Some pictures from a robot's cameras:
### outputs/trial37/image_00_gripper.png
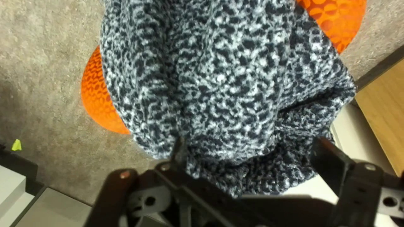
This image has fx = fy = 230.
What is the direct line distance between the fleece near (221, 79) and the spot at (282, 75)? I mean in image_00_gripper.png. I get 61 millimeters.
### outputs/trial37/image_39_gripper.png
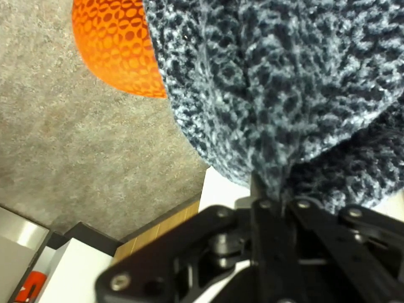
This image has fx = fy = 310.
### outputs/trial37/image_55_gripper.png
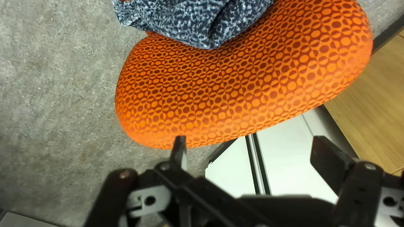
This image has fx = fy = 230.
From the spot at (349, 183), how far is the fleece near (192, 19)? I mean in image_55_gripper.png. About 338 millimeters.
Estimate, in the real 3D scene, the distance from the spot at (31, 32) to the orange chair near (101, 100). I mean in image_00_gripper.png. Around 1492 millimeters.
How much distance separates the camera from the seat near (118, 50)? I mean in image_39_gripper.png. Roughly 359 millimeters from the viewpoint.
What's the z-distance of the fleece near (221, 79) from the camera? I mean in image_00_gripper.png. Its depth is about 239 millimeters.
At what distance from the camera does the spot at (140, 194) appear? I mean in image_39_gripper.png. Maybe 2310 millimeters.
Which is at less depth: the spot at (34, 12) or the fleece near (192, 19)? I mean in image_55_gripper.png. The fleece near (192, 19) is closest.
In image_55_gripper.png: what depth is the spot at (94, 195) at Around 2312 millimeters.
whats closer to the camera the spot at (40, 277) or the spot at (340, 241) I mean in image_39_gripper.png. Looks like the spot at (340, 241).
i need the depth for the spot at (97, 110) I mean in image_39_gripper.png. The depth is 1777 millimeters.
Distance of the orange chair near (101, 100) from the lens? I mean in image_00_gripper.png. I'd estimate 398 millimeters.
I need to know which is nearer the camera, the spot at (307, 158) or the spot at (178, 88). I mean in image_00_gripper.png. Should be the spot at (178, 88).
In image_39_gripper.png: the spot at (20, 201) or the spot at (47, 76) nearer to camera It's the spot at (47, 76).
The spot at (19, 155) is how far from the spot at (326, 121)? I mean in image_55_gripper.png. About 2371 millimeters apart.
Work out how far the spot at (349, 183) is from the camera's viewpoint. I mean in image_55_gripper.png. The depth is 94 millimeters.
